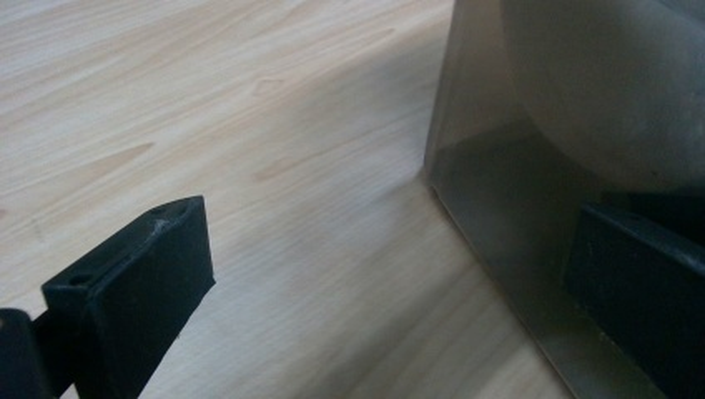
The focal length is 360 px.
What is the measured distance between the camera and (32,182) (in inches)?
7.17

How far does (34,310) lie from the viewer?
14.7 cm

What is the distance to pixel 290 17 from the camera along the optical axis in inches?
10.30

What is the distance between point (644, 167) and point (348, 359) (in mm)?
116

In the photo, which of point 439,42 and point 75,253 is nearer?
point 75,253

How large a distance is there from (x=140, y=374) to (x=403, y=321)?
4.19 inches

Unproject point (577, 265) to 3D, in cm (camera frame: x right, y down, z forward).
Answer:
(5.3, 1.5, 8.5)

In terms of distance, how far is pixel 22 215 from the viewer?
172 millimetres

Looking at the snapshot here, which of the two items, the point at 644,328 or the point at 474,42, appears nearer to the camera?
the point at 644,328

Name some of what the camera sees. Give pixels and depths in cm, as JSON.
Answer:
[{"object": "box wall", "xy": [481, 125], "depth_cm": 13.2}]

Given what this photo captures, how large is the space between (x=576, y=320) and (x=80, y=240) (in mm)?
205

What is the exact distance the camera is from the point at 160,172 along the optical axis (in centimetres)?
18.8

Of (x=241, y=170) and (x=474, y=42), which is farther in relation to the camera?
(x=241, y=170)

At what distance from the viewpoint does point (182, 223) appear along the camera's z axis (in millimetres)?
79

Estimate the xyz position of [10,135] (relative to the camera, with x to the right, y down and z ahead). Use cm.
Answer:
(-18.8, -3.6, 19.8)

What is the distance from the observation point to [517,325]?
0.152 meters

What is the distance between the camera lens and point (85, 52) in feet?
0.773

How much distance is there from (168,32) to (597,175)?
27.0 centimetres
